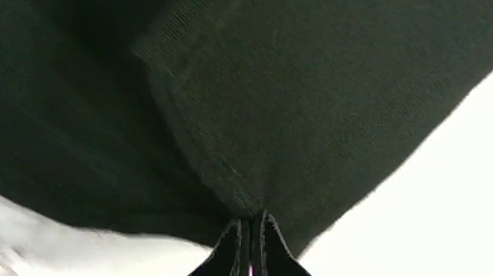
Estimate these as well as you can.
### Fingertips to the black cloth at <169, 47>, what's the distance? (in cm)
about 5.7 cm

